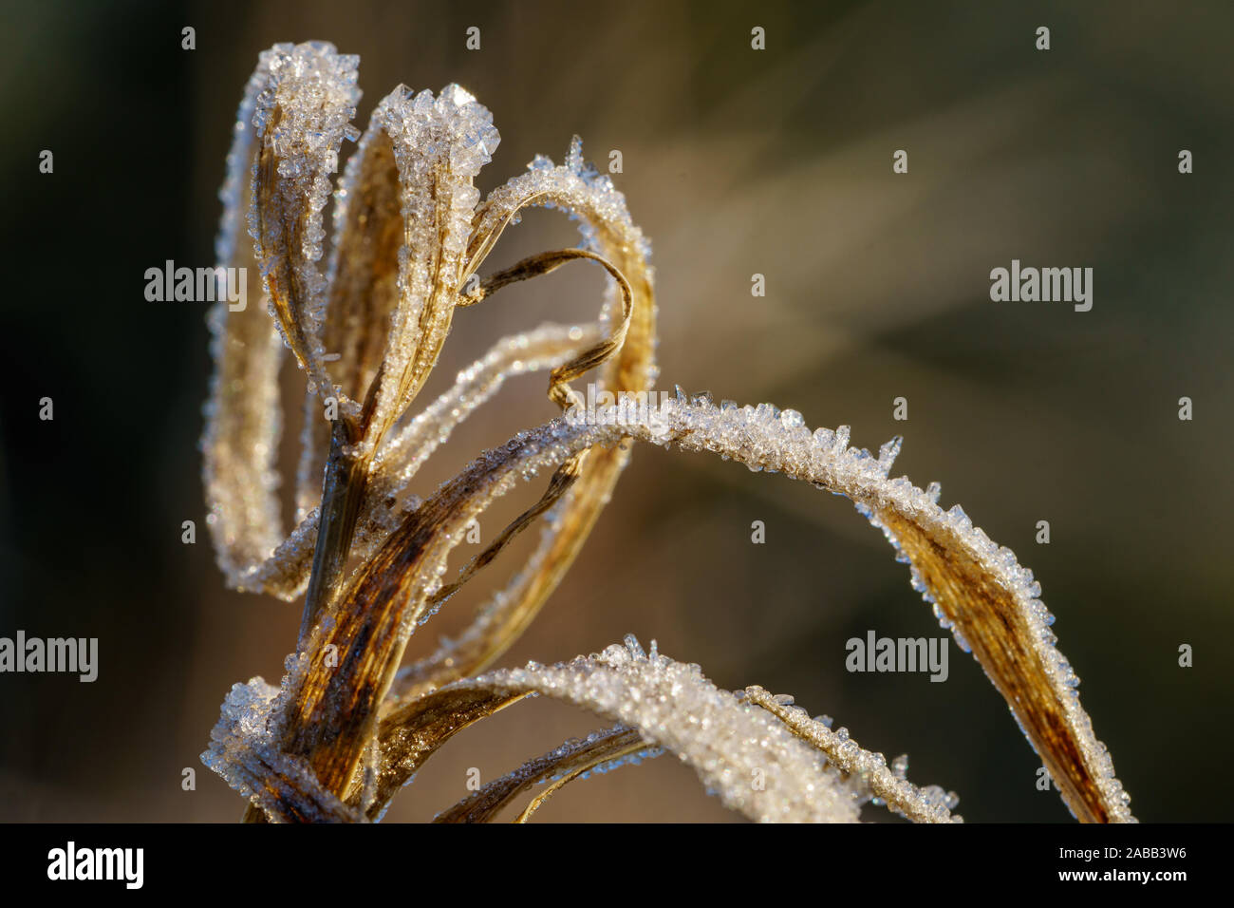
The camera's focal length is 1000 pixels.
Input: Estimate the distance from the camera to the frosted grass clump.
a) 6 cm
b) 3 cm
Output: a
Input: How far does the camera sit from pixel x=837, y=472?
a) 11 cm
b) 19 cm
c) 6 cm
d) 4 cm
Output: c
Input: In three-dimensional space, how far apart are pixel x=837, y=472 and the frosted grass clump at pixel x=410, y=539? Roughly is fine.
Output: 3 cm
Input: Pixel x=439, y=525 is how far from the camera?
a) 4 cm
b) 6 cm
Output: b
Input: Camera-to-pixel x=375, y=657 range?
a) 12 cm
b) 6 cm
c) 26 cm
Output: b
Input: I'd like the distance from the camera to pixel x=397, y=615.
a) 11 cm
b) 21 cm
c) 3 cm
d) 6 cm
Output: d
